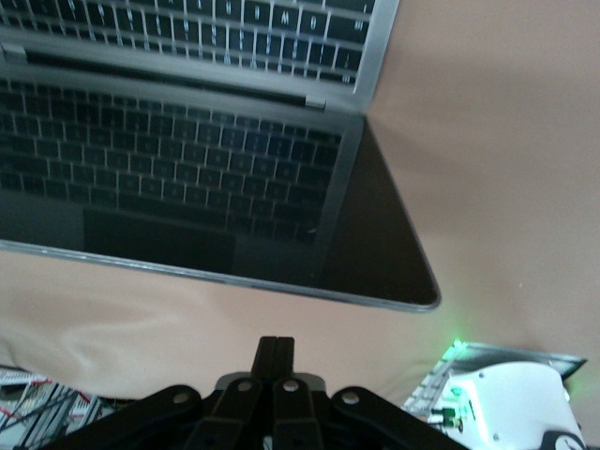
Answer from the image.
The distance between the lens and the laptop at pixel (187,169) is 190mm.
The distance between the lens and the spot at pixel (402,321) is 461mm.
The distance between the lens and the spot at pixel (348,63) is 256mm.
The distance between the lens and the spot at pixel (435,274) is 405mm.
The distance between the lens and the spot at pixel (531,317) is 448mm.
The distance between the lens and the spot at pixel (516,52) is 256mm.
